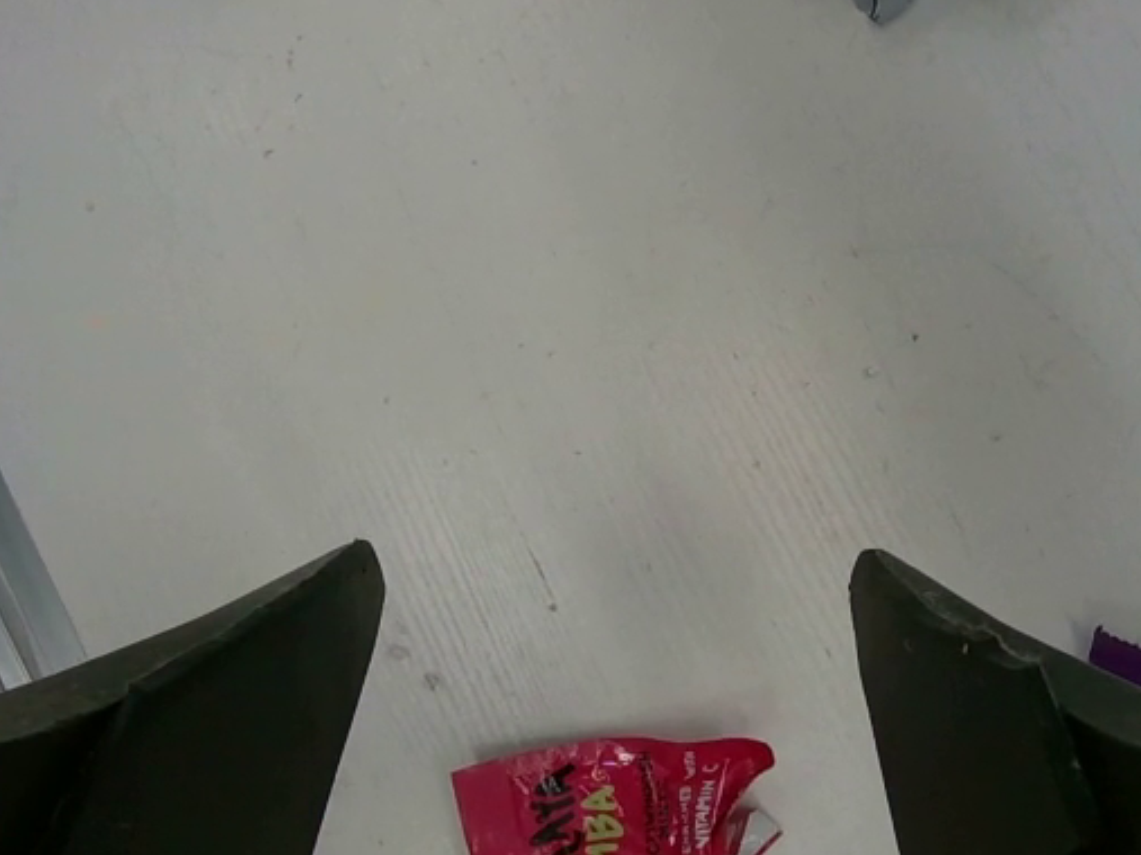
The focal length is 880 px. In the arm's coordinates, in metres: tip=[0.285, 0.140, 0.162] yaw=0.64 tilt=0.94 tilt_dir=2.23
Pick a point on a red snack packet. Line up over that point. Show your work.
Red snack packet: pixel (602, 842)
Spot straight below the gripper: (638, 543)
Offset right in the image ≈ -0.010 m
Offset up in the image ≈ -0.095 m
Image right, in the arm's axes = (cos(yaw), sin(yaw)) = (cos(0.64), sin(0.64)) = (0.802, 0.597)
Image up, in the arm's axes = (-sin(yaw), cos(yaw)) = (-0.597, 0.802)
Move = offset right × image right + offset up × image up = -0.010 × (0.802, 0.597) + (-0.095) × (-0.597, 0.802) = (0.049, -0.082) m
Goal = tip + move = (0.285, 0.140) + (0.049, -0.082) = (0.334, 0.058) m
Length of the move = √(0.049² + (-0.082)²) = 0.096 m
Lined up before the move (within 0.02 m)? 0.096 ≥ 0.02, so no
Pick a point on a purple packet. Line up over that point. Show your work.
Purple packet: pixel (1112, 651)
Spot straight below the gripper: (638, 543)
Offset right in the image ≈ 0.148 m
Offset up in the image ≈ -0.030 m
Image right, in the arm's axes = (cos(yaw), sin(yaw)) = (cos(0.64), sin(0.64)) = (0.802, 0.597)
Image up, in the arm's axes = (-sin(yaw), cos(yaw)) = (-0.597, 0.802)
Move = offset right × image right + offset up × image up = 0.148 × (0.802, 0.597) + (-0.030) × (-0.597, 0.802) = (0.137, 0.064) m
Goal = tip + move = (0.285, 0.140) + (0.137, 0.064) = (0.422, 0.204) m
Length of the move = √(0.137² + 0.064²) = 0.151 m
Lined up before the move (within 0.02 m)? 0.151 ≥ 0.02, so no
